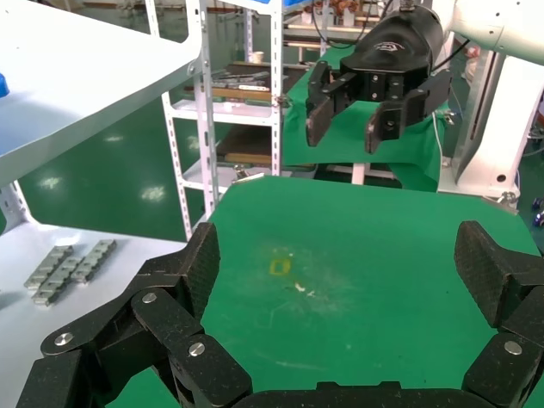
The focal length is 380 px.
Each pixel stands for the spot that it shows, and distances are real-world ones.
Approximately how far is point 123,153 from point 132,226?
0.889 meters

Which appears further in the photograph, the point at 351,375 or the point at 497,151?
the point at 497,151

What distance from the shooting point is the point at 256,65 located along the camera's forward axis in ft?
5.685

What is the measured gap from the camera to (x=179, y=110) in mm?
1394

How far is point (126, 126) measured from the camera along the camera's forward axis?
10.172 feet

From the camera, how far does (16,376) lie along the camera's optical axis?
1.800 ft

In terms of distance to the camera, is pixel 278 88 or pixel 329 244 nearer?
pixel 329 244

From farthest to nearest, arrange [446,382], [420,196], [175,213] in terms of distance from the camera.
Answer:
[175,213], [420,196], [446,382]

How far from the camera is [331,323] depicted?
0.482 meters

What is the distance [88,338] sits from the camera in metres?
0.097

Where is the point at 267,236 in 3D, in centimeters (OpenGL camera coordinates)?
(-0.6, -5.4, -63.5)

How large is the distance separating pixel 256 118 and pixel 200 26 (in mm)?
759

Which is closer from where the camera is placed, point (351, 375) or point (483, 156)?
point (351, 375)

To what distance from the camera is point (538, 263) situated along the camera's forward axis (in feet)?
0.373

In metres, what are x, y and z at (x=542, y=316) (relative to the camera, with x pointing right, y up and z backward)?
(0.069, -0.029, -0.088)

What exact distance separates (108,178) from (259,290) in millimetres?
2156

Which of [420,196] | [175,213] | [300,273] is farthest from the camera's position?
[175,213]

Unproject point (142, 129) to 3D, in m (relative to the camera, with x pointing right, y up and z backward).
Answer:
(-1.008, 0.585, -3.065)

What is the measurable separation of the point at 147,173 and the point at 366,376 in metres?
2.273

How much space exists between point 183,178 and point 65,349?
1532 mm

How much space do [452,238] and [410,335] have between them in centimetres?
24.3

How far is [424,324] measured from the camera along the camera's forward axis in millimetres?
478

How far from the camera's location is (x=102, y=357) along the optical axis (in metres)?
0.100
